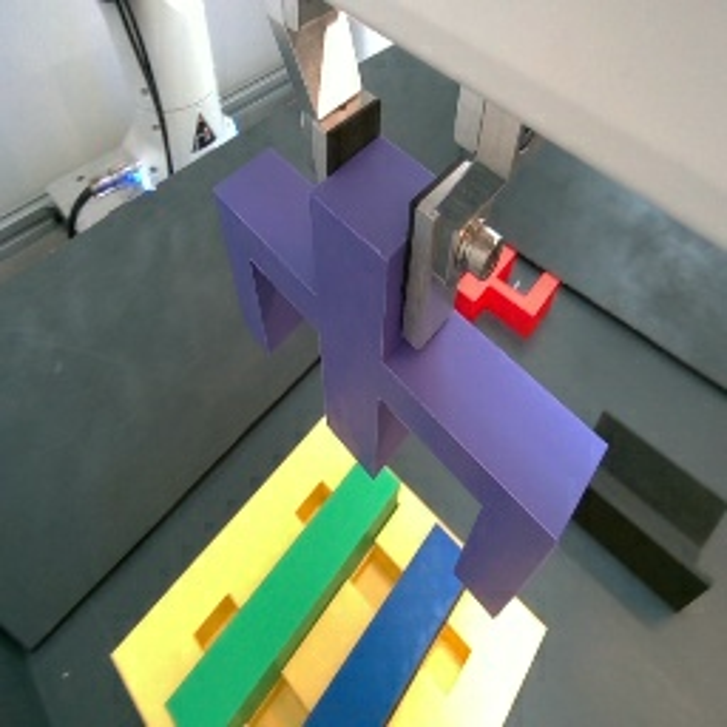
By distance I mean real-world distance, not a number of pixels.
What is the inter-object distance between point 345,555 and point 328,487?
68 millimetres

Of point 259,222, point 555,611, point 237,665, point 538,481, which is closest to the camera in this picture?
point 538,481

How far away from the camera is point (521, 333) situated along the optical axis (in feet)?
1.83

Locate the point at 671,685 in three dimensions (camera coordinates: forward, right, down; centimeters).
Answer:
(36.3, 26.1, 19.7)

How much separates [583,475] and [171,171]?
0.59 metres

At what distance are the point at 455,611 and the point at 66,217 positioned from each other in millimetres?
665

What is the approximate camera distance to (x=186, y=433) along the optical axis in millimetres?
442

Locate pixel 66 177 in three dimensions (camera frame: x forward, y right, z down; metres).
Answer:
(0.709, -0.464, -0.229)

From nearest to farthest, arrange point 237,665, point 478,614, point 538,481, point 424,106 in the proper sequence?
1. point 538,481
2. point 237,665
3. point 478,614
4. point 424,106

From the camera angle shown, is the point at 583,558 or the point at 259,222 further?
the point at 583,558

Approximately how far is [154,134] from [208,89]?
0.08m

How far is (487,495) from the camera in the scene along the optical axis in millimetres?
135

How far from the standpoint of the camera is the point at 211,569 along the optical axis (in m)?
0.36

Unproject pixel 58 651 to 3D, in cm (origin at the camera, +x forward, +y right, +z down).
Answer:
(37.5, -25.3, 18.2)

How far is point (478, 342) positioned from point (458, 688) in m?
0.25

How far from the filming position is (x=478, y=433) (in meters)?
0.13

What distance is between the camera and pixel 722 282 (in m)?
0.51

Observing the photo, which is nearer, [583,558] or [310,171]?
[583,558]

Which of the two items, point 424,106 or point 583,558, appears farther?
point 424,106

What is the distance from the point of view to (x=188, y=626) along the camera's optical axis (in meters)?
0.34

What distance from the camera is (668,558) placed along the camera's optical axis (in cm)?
37.3

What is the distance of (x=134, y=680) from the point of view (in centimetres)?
31.7

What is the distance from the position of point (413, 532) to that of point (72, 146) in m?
0.74
